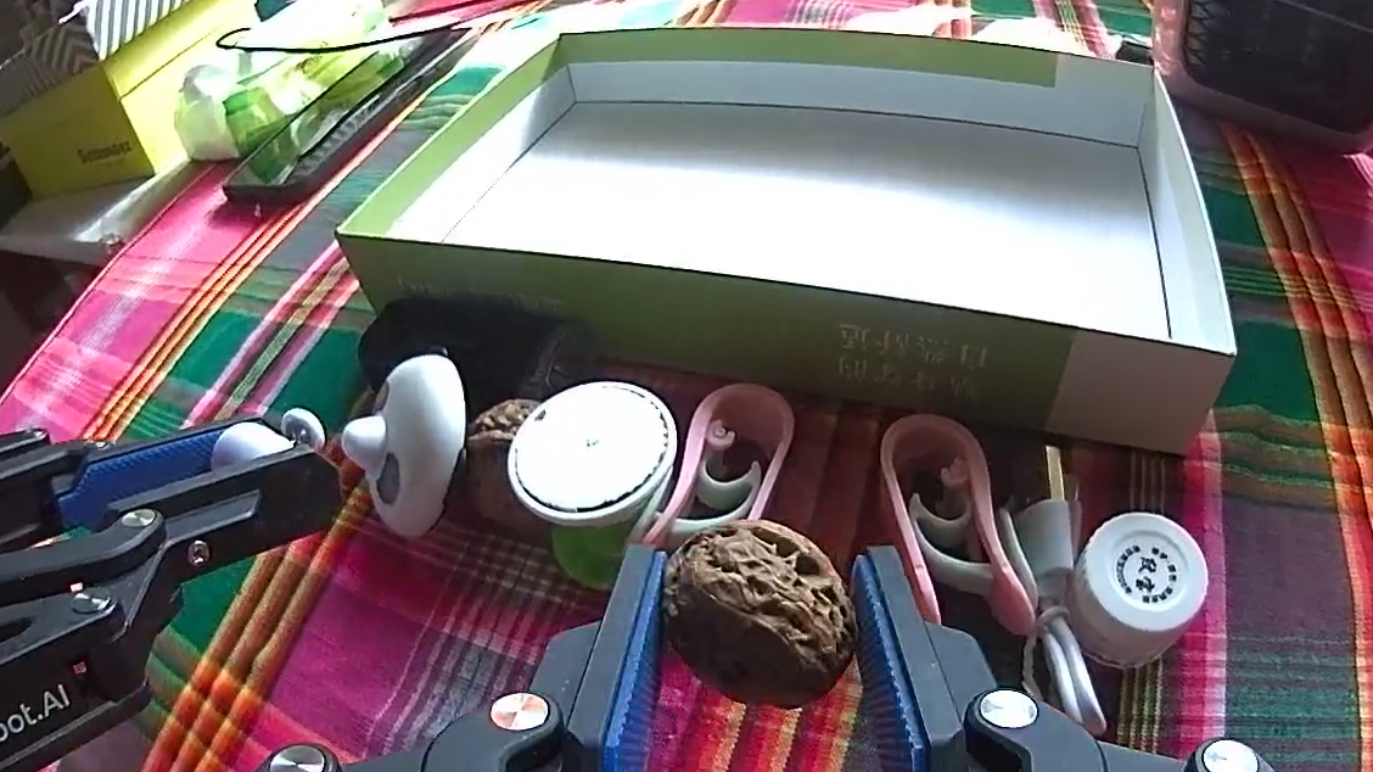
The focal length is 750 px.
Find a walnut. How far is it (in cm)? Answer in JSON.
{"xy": [755, 604], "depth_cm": 10.1}
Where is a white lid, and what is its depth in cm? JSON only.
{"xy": [1139, 576], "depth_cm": 12.4}
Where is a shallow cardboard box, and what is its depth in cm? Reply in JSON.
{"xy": [971, 230], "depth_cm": 22.1}
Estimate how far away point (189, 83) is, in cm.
31.6
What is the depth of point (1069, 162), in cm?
24.2
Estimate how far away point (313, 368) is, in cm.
21.6
